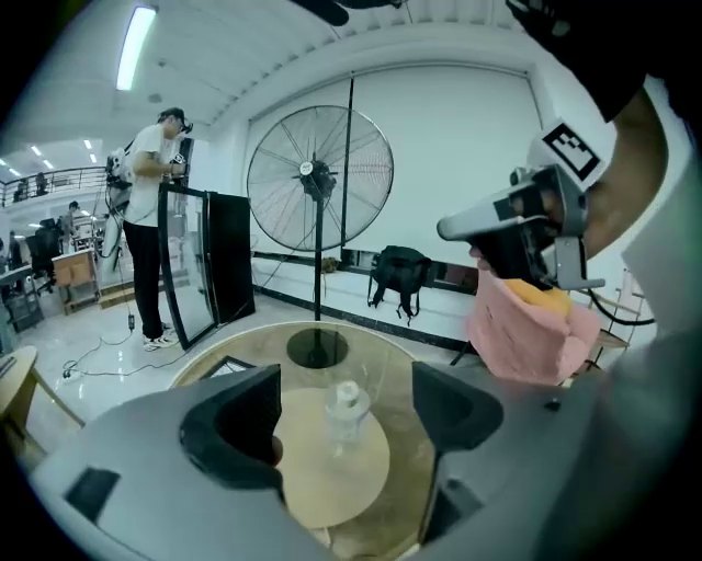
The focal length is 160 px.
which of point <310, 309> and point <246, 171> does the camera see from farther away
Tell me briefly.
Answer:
Depth comparison of point <310, 309> and point <246, 171>: the farther is point <246, 171>.
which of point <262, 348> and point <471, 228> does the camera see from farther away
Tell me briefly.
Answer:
Depth comparison of point <262, 348> and point <471, 228>: the farther is point <262, 348>.
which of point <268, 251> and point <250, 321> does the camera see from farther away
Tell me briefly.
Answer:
Depth comparison of point <268, 251> and point <250, 321>: the farther is point <268, 251>.
